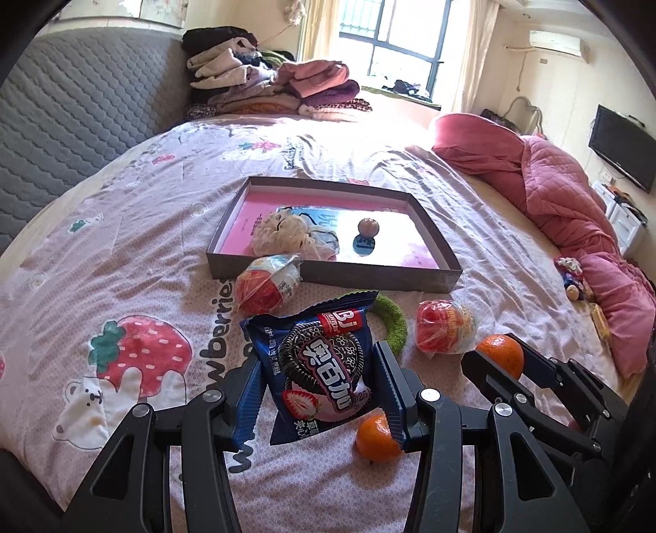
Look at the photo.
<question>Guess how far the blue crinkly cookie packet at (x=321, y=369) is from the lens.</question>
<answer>0.104 meters.</answer>
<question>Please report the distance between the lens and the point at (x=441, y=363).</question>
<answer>0.219 meters.</answer>
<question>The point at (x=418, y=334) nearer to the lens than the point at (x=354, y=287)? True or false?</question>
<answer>True.</answer>
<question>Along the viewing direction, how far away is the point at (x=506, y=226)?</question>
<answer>0.515 meters.</answer>
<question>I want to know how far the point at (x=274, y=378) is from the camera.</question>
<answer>0.101 meters.</answer>
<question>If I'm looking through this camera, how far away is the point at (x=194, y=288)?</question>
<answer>0.253 meters.</answer>
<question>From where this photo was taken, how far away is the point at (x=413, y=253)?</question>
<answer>0.341 meters.</answer>
